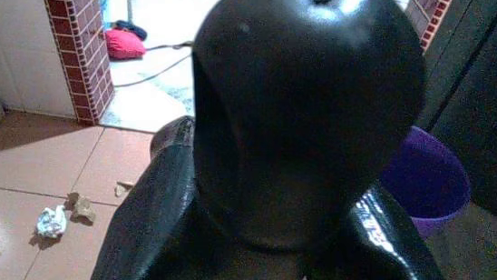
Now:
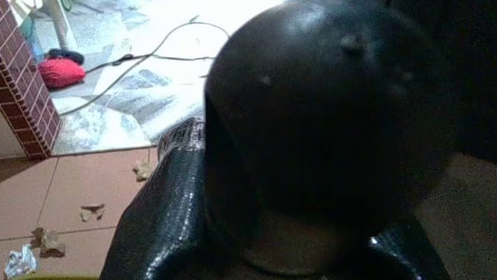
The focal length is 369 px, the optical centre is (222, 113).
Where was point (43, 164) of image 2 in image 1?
[90, 130]
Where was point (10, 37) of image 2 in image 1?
[88, 5]
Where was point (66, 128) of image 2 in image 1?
[117, 101]
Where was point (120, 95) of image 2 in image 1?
[174, 80]
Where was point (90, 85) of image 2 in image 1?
[147, 64]
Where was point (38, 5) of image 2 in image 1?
out of view
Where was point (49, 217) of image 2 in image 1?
[85, 184]
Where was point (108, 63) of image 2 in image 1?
[169, 45]
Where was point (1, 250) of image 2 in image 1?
[37, 204]
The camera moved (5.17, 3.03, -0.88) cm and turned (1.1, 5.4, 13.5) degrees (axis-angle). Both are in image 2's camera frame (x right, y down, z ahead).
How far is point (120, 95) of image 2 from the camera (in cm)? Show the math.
Match in image 1: (174, 80)
Lens distortion: small
Without the rotation = (174, 80) rotated by (-1.1, -5.4, -13.5) degrees = (133, 103)
Shift in x = 133 - 120 = 13 px
Pixels from centre = 133 - 222 = -89 px
Depth = (focal length * move right - pixels from centre * move ahead) / shift = (369 * 5.17 - (-89) * (-0.88)) / 13 = (1907.73 - 78.32) / 13 = 1829.41 / 13 = 140.7 cm
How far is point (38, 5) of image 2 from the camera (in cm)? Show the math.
Match in image 1: out of view, so can't triangulate
Depth by eye ≈ 127.4 cm
